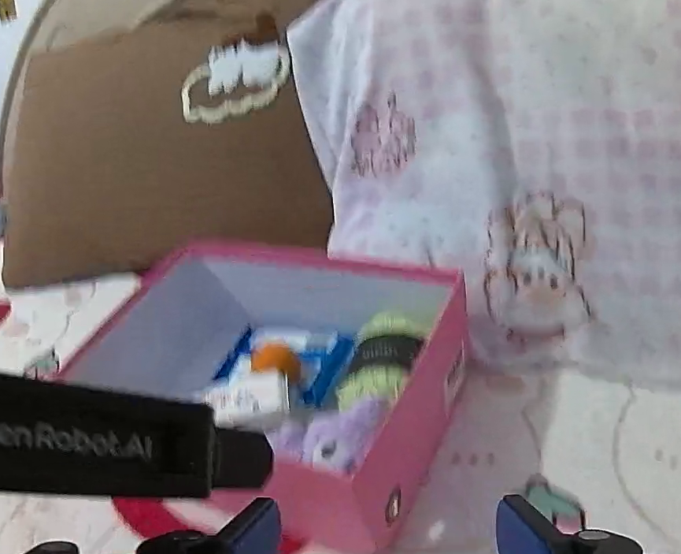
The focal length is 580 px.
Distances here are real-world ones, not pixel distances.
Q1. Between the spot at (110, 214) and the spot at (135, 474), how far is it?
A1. 694 mm

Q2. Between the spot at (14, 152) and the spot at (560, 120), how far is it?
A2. 787 mm

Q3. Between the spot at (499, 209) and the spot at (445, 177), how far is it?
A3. 55 mm

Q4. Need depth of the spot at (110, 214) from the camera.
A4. 731 mm

